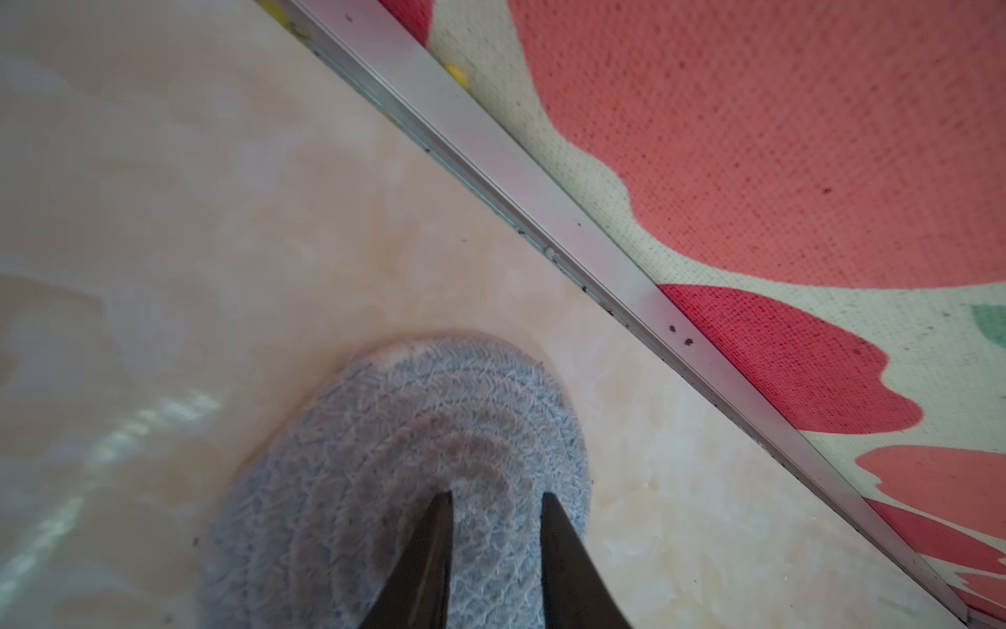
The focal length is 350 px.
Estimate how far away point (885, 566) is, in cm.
28.5
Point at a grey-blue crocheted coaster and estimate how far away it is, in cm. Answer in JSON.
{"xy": [435, 415], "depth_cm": 10.2}
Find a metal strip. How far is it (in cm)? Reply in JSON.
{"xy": [354, 33], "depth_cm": 11.0}
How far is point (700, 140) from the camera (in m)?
0.113
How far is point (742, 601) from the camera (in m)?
0.183
